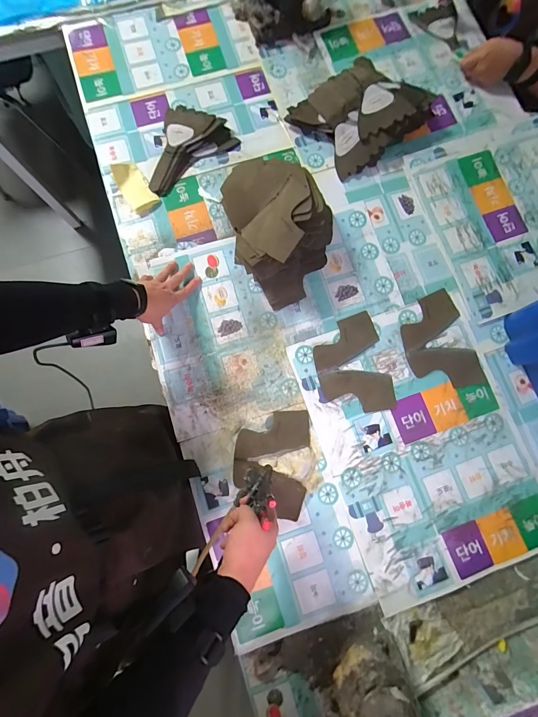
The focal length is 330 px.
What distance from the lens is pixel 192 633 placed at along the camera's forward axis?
0.366m

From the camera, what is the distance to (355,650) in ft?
1.794

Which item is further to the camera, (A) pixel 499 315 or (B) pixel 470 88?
(B) pixel 470 88

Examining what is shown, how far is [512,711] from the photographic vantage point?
0.500 metres

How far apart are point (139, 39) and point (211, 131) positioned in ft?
1.188

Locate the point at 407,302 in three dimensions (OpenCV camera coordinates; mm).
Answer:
(298, -121, 709)

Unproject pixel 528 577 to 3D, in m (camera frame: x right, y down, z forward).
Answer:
(0.478, 0.404, 0.606)

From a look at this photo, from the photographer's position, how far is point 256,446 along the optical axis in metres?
0.613

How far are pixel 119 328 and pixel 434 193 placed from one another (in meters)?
1.180

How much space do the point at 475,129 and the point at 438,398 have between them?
0.691 m

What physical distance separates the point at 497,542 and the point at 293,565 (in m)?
0.382

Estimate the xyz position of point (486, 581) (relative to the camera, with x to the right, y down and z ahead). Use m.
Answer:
(0.403, 0.412, 0.609)

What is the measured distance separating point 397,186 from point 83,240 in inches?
56.65

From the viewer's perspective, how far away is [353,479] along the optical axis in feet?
2.065

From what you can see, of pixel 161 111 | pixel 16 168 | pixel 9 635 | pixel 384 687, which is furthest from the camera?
pixel 16 168

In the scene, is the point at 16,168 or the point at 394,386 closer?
the point at 394,386

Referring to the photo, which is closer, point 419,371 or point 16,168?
point 419,371

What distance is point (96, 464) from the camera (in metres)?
0.441

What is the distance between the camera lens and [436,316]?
2.281ft

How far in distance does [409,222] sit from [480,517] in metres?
0.633

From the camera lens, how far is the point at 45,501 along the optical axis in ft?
0.888

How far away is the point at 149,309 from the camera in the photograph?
583 millimetres

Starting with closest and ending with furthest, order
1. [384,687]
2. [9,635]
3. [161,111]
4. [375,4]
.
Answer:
[9,635]
[384,687]
[161,111]
[375,4]
